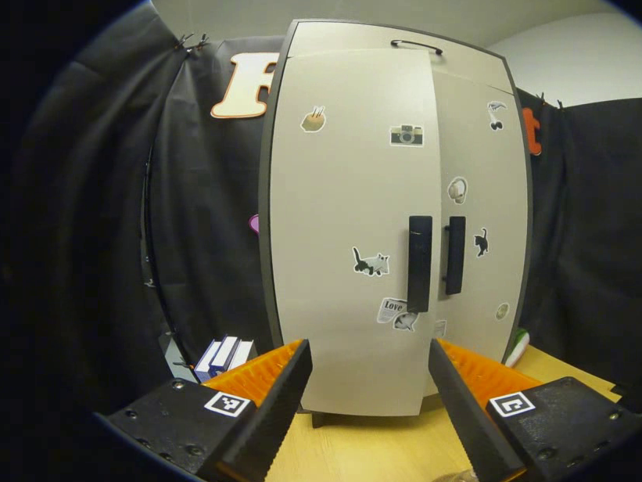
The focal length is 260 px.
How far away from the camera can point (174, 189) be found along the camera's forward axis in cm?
66.7

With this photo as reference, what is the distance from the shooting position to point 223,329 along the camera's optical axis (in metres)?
0.755

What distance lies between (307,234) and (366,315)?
15.9 centimetres

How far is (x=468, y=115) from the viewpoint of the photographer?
14.02 inches

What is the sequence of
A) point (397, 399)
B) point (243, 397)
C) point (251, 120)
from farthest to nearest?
point (251, 120) → point (397, 399) → point (243, 397)

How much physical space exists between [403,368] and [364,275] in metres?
0.189

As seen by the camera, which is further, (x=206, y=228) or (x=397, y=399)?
(x=206, y=228)

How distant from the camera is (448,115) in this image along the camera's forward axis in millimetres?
357

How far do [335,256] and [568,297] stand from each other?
1.345m

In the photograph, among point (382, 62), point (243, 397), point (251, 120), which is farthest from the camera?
point (251, 120)

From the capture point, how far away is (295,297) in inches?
14.90

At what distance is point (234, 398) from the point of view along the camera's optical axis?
76 mm

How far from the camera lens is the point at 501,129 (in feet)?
1.172

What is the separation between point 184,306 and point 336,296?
1.932ft

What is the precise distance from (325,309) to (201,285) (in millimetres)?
533

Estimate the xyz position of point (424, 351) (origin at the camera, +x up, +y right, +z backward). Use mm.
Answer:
(-194, 148, -322)

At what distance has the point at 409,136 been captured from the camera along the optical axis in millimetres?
292

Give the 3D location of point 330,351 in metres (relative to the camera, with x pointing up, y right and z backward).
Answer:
(-0.203, 0.008, -0.371)

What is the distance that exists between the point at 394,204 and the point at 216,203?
57.3cm

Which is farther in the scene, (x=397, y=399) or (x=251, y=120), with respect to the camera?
(x=251, y=120)

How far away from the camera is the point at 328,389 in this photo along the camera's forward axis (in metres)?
0.383

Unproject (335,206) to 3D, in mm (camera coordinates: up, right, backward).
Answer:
(54, 19, -345)
